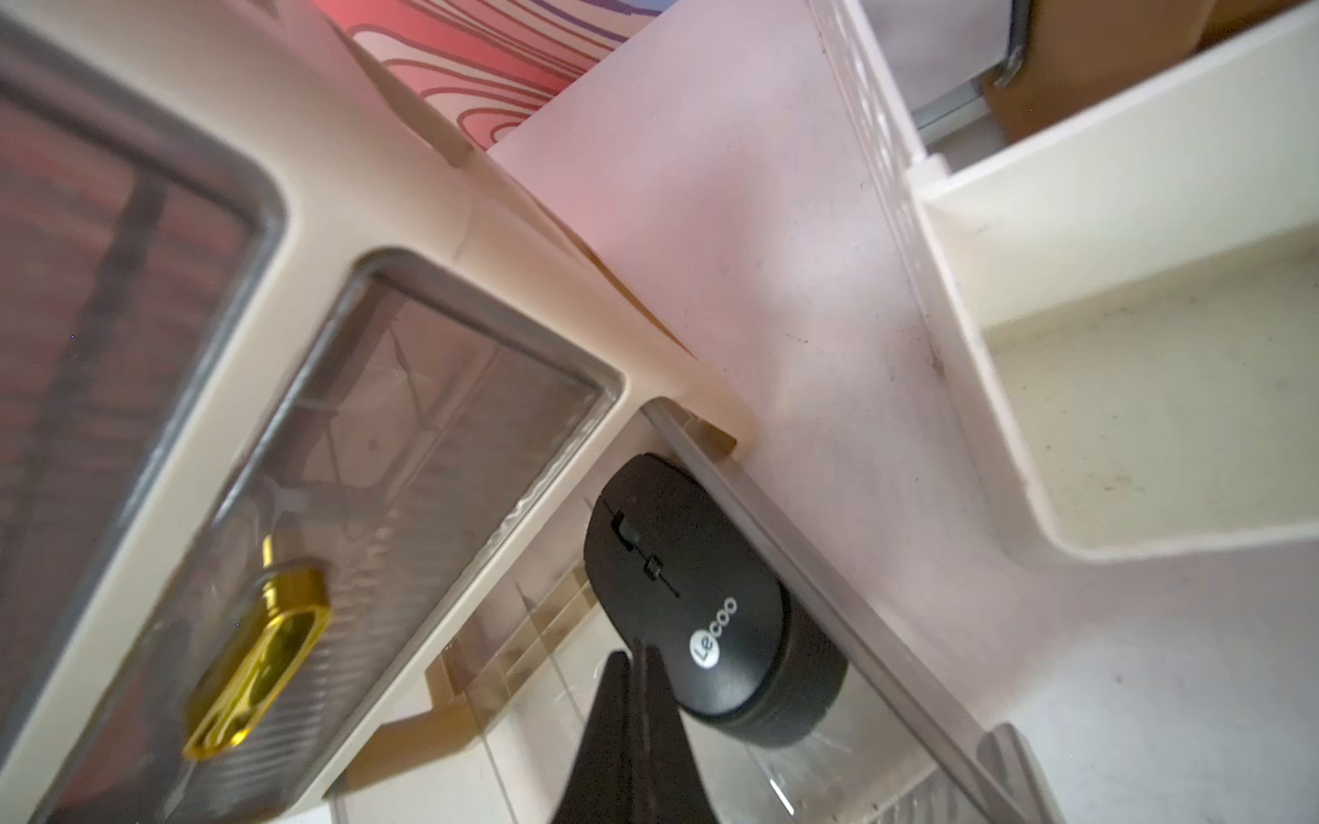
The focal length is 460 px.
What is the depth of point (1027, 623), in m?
0.133
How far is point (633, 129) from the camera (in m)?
0.286
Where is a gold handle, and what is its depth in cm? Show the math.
Location: (282, 627)
Edge pixels: (197, 760), (317, 567)
Size in pixels = √((317 - 197)² + (760 - 567)²) = 227 px
Physical size ≈ 5.2 cm
Depth = focal length · physical size / size in pixels = 460 · 5.2 / 227 = 10.5 cm
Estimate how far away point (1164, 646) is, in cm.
11.8
